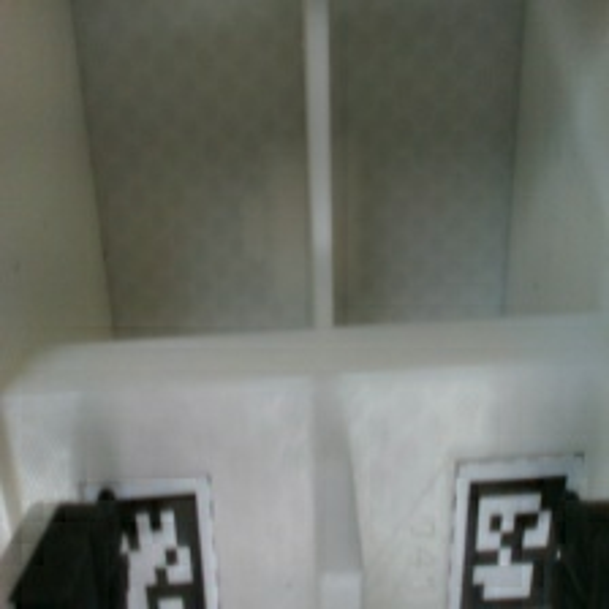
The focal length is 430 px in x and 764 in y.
In this image, the depth of the point at column 490, row 273 is roughly 13.8 cm.
The camera sees the point at column 360, row 77 at a depth of 12.3 cm.
Relative to the camera, the point at column 126, row 305 sits at a depth of 13.5 cm.
The point at column 142, row 88 appears at a camera distance of 12.2 cm.
From the point at column 490, row 273 to the point at column 169, row 167 it is 10.1 cm.
The point at column 169, row 167 lies at roughly 12.6 cm from the camera.
The distance between the camera and the point at column 430, row 183 comes out to 13.1 cm.
